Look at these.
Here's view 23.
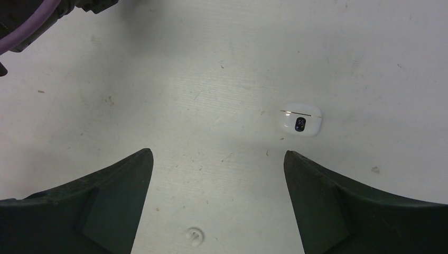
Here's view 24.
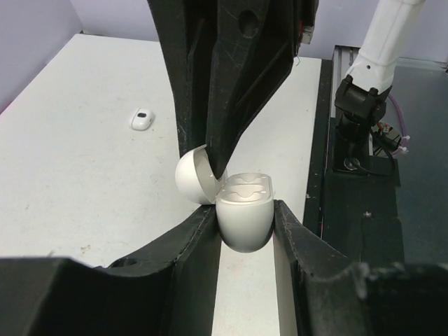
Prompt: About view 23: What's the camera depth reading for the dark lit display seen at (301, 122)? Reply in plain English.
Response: Estimated at 11.7 in.

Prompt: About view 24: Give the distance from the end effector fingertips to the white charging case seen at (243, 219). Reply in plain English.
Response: About 1.3 in.

